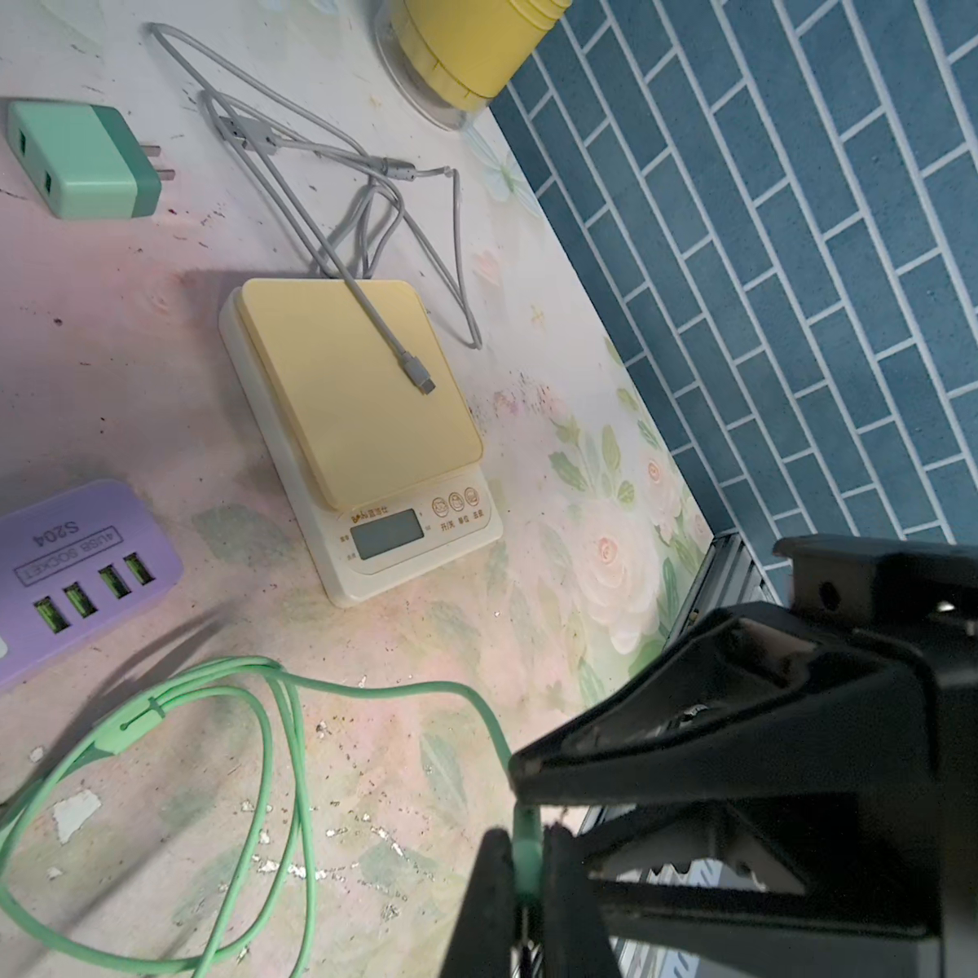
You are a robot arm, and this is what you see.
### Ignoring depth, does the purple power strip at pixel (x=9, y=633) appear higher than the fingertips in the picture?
Yes.

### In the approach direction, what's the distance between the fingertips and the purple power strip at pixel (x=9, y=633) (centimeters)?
Around 9.0 cm to go.

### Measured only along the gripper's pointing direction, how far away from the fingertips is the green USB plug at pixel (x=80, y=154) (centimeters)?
Estimated 23.6 cm.

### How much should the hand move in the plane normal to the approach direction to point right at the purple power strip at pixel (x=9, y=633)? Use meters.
It's 0.178 m to the left and 0.028 m down.

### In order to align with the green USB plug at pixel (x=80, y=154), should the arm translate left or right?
Confirmed: left.

